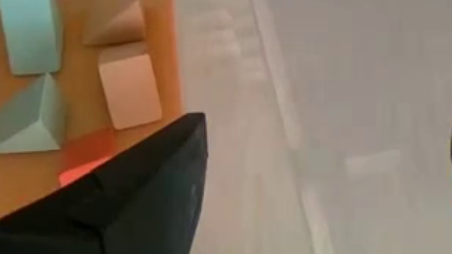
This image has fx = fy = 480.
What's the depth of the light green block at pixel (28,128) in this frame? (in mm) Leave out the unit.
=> 251
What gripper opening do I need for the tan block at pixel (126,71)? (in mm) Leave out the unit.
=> 29
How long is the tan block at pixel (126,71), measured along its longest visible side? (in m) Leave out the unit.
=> 0.048
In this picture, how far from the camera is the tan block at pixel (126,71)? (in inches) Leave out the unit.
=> 11.1
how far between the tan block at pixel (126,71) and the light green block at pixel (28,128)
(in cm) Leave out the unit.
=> 6.0
